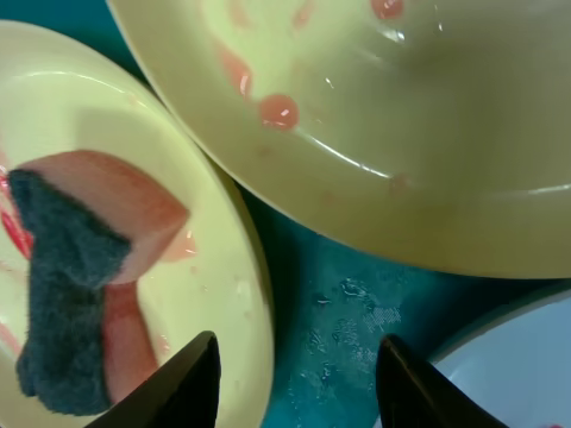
I'm wondering how far the spot at pixel (331, 396) is from the spot at pixel (324, 333). In mm, please. Format: JSON

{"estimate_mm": 27}

Find the distance between the spot at pixel (331, 396) and the camera. In mm, please. Format: JSON

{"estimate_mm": 140}

Hey, which is nearer the camera, the spot at pixel (546, 149) or the spot at pixel (288, 241)? Format: JSON

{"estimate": "spot at pixel (546, 149)"}

So how far is the spot at pixel (562, 62) from the spot at pixel (288, 241) in mm? Format: JSON

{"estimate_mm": 87}

need distance the spot at pixel (424, 142) to the spot at pixel (546, 149)
In mm, please. Format: JSON

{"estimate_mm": 29}

Which of the spot at pixel (324, 333) and the spot at pixel (562, 62) is at the front, depth-wise? Format: JSON

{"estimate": "spot at pixel (562, 62)"}

How far does the spot at pixel (424, 142) lie from the point of view of this shot in mm? Format: JSON

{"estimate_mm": 102}

Need depth of the spot at pixel (502, 334) from the camera. In mm, please. Format: JSON

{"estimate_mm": 104}

